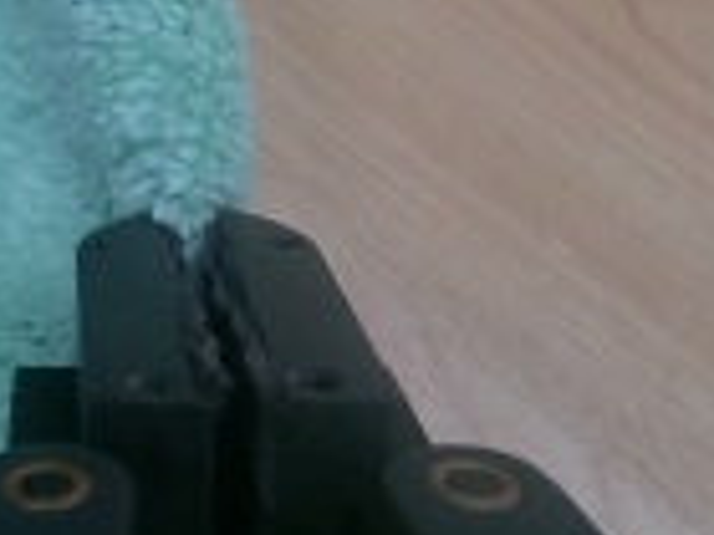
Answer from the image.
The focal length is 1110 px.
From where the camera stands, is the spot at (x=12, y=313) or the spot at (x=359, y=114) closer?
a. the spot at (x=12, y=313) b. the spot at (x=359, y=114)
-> a.
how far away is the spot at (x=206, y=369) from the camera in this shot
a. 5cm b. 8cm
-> b.
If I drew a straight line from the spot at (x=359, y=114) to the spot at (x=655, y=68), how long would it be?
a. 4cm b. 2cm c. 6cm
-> a.
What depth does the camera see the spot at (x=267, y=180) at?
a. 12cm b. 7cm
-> a.
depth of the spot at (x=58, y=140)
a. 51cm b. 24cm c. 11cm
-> c.
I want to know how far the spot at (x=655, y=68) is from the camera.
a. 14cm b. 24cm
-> a.
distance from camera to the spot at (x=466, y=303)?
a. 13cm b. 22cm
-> a.
